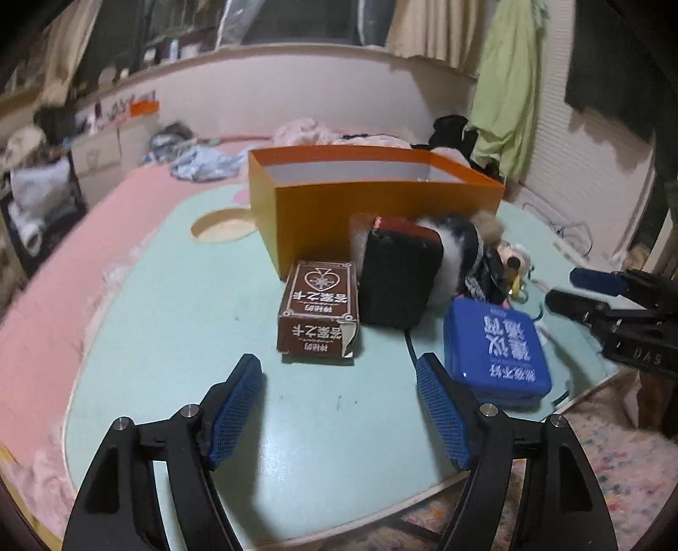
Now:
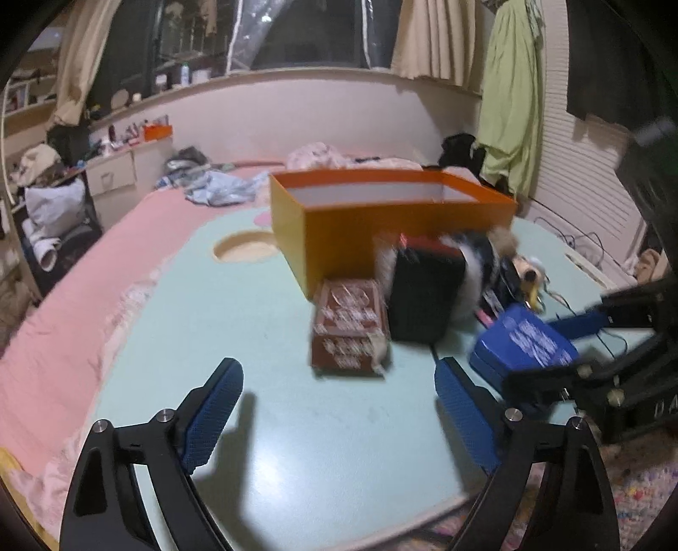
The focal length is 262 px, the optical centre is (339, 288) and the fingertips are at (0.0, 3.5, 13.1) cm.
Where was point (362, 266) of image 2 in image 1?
[339, 246]
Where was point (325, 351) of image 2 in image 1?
[292, 334]
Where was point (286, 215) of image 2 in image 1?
[261, 193]
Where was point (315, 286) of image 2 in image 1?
[288, 267]
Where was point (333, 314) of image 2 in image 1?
[303, 296]
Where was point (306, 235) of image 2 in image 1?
[277, 215]
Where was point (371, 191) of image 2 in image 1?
[355, 168]
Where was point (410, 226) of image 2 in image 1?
[391, 207]
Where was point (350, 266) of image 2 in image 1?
[327, 246]
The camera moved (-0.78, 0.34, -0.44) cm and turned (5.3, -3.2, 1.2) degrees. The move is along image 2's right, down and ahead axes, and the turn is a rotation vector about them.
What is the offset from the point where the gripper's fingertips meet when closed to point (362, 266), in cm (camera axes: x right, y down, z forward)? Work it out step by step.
Same point in image 1: (339, 246)
Lens distortion: small
With the camera's turn undone = (339, 246) rotated by (-5.3, 3.2, -1.2) degrees = (353, 270)
Shift in x = 353 − 362 = -9 px, too small to triangulate
Depth by eye ≈ 18.6 cm
Right of the camera = (x − centre x) × depth / focal length = (362 − 339) × 18.6 / 262 = 1.6 cm
Down from the camera = (y − centre y) × depth / focal length = (266 − 288) × 18.6 / 262 = -1.6 cm
Offset = (right, down, depth) − fingertips = (1.6, -1.6, 18.6) − (0.0, 3.5, 13.1) = (1.6, -5.1, 5.5) cm
Between the fingers? no
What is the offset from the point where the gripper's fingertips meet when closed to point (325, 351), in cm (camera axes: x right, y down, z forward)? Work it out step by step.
Same point in image 1: (292, 334)
Lens distortion: small
With the camera's turn undone = (292, 334) rotated by (-5.3, 3.2, -1.2) degrees = (307, 360)
Shift in x = 307 − 325 = -18 px
Pixels from centre = 307 − 339 = -32 px
Depth = (focal length × move right − pixels from centre × move ahead) / shift = (262 × (-0.78) − (-32) × (-0.44)) / (-18) = (-204.36 − 14.08) / (-18) = -218.44 / (-18) = 12.1 cm
Right of the camera = (x − centre x) × depth / focal length = (325 − 339) × 12.1 / 262 = -0.6 cm
Down from the camera = (y − centre y) × depth / focal length = (351 − 288) × 12.1 / 262 = 2.9 cm
Offset = (right, down, depth) − fingertips = (-0.6, 2.9, 12.1) − (0.0, 3.5, 13.1) = (-0.6, -0.6, -1.0) cm
Between the fingers? yes
